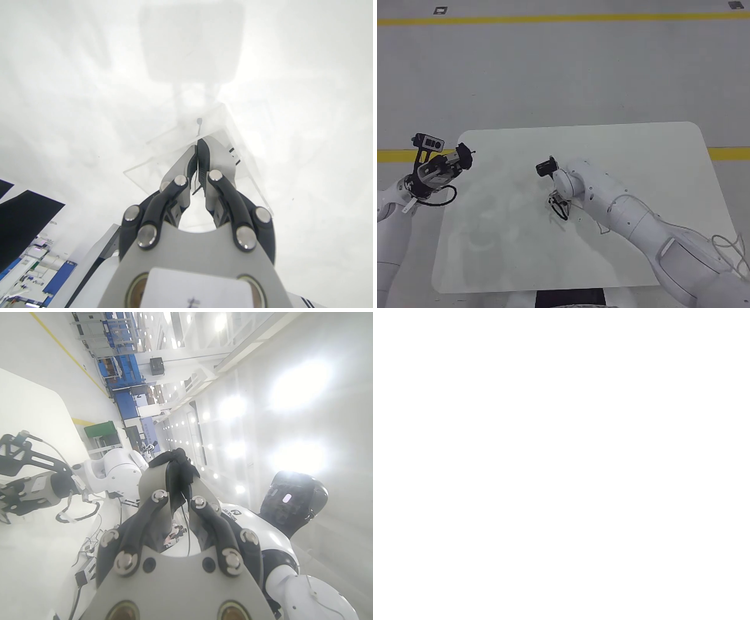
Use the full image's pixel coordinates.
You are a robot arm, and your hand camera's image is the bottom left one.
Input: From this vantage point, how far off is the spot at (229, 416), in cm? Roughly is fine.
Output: Approx. 389cm
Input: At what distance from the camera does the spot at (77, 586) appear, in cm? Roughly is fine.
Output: Approx. 115cm
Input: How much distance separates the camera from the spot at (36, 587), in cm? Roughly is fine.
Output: Approx. 28cm
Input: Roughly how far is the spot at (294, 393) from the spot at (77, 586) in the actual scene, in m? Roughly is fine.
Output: Approx. 3.38m
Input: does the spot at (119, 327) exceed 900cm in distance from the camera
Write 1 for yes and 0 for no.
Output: 0
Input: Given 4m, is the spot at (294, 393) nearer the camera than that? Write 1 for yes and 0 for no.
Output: 1
